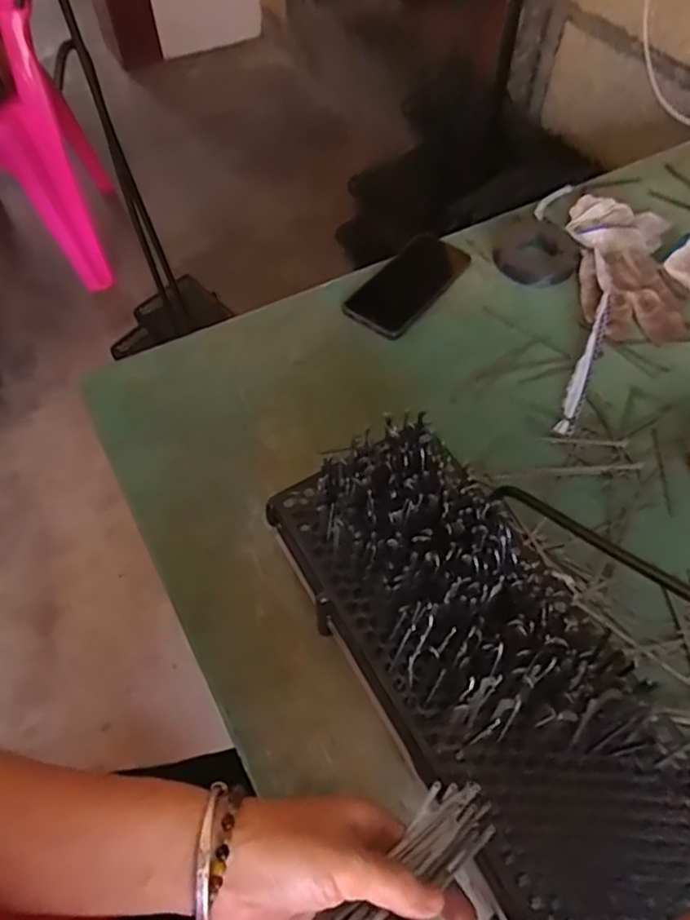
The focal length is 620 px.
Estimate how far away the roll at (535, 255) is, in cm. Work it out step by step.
Edges: (491, 251), (579, 252)
Physical size across the line of sight ≈ 10.4 cm
Size in the image = √((579 - 491)² + (252 - 251)²) = 88 px
Depth = focal length · physical size / size in the image = 620 · 10.4 / 88 = 73.3 cm
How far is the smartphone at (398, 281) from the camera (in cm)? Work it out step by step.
Edges: (365, 326), (448, 243)
Physical size across the line of sight ≈ 13.4 cm
Size in the image = √((448 - 365)² + (326 - 243)²) = 117 px
Depth = focal length · physical size / size in the image = 620 · 13.4 / 117 = 71.0 cm
